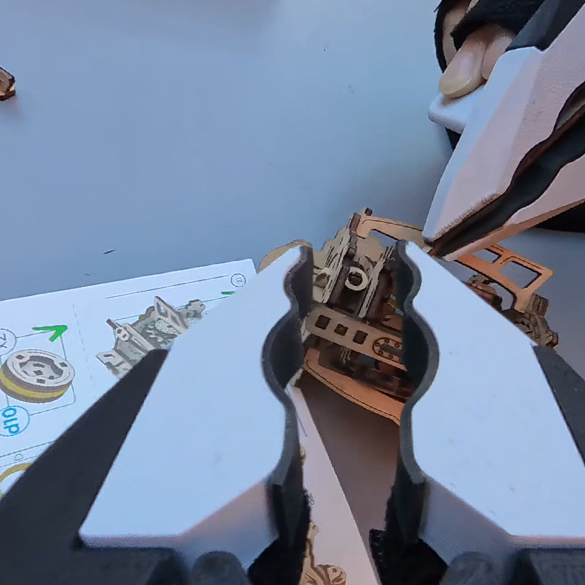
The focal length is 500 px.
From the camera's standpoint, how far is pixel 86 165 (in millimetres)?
228

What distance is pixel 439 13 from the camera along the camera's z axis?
225mm

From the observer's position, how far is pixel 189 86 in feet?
0.874

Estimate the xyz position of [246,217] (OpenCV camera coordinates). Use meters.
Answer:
(-0.019, -0.035, 0.237)

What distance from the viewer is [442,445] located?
0.073 m

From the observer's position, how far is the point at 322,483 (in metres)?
0.187

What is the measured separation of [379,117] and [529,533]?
10.77 inches

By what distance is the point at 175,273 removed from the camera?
8.43 inches

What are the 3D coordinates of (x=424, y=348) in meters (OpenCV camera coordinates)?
(0.026, 0.011, 0.095)

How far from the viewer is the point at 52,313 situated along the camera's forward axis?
0.637 ft

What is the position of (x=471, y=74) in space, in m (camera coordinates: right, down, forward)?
(0.066, -0.080, 0.176)

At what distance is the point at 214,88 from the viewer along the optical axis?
0.270 m

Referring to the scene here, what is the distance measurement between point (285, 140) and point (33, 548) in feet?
0.753

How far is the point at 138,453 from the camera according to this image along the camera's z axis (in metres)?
0.078
